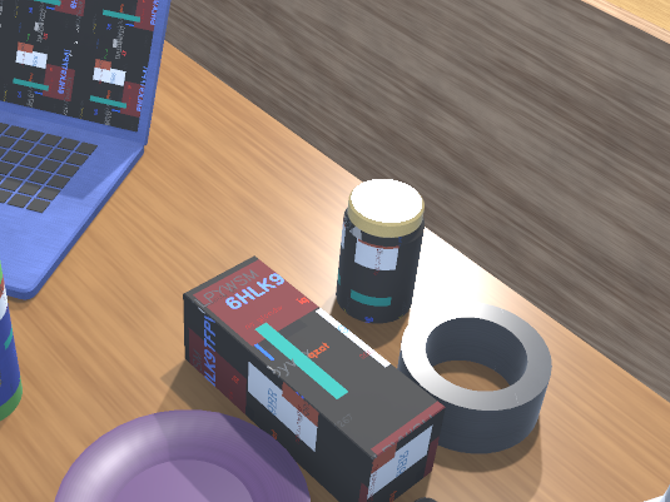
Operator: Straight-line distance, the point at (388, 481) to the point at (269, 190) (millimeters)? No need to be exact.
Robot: 368
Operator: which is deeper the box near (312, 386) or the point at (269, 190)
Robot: point at (269, 190)
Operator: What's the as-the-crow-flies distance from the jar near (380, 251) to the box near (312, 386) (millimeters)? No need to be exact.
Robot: 141
